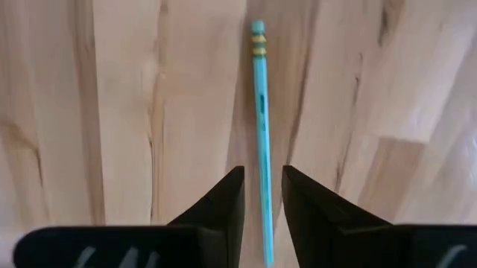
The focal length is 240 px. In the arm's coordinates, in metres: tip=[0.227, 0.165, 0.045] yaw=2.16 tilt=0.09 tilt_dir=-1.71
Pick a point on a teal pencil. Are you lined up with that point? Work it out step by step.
Teal pencil: at (260, 118)
Going straight down, the gripper lands at: (264, 138)
Error right in the image ≈ -0.003 m
Error up in the image ≈ 0.013 m
Image right, in the arm's axes = (cos(yaw), sin(yaw)) = (cos(2.16), sin(2.16)) = (-0.556, 0.831)
Image up, in the arm's axes = (-sin(yaw), cos(yaw)) = (-0.831, -0.556)
Move = error right × image right + error up × image up = -0.003 × (-0.556, 0.831) + 0.013 × (-0.831, -0.556) = (-0.009, -0.010) m
Goal = tip + move = (0.227, 0.165) + (-0.009, -0.010) = (0.218, 0.155) m
Length of the move = √((-0.009)² + (-0.010)²) = 0.013 m
Lined up (within 0.02 m)? 0.013 < 0.02, so yes
